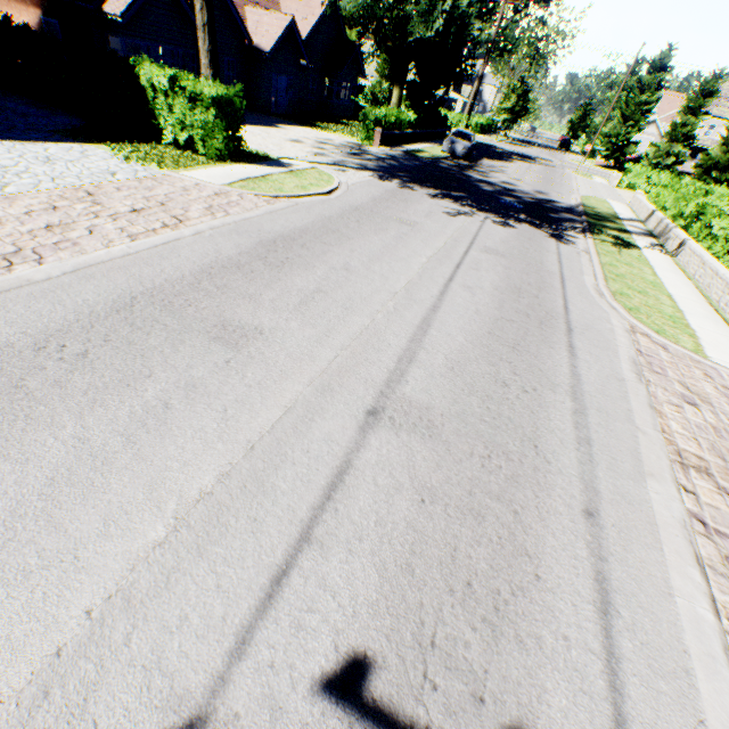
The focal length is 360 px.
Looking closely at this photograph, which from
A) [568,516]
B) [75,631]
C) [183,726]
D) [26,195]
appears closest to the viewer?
[183,726]

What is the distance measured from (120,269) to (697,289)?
620 inches

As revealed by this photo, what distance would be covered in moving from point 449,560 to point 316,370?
2.84 meters

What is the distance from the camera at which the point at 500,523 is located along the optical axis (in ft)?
12.3

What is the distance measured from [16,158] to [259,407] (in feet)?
34.7

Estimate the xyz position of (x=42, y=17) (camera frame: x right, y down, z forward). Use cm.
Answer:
(-1443, -1555, 1634)

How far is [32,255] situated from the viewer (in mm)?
5836

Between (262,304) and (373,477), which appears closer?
(373,477)

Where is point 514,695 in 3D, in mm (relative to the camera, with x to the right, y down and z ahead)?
(1093, 2415, 2660)

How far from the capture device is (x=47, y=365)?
421 cm

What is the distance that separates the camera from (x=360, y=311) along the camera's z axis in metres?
6.58

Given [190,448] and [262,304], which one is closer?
[190,448]

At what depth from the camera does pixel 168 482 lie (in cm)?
341

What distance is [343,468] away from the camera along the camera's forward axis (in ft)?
12.8

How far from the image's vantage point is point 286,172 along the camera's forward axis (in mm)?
13039

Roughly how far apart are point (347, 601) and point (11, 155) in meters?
13.1

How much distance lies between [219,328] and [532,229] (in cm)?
1306

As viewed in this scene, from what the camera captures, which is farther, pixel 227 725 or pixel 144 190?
pixel 144 190

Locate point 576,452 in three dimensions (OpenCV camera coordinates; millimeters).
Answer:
(2793, 1161, 4793)

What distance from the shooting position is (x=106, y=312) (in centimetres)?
515

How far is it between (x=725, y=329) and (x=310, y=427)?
36.4 ft

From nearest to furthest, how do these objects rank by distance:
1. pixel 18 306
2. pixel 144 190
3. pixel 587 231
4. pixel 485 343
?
pixel 18 306 → pixel 485 343 → pixel 144 190 → pixel 587 231

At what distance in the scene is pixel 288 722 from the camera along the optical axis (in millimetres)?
2330
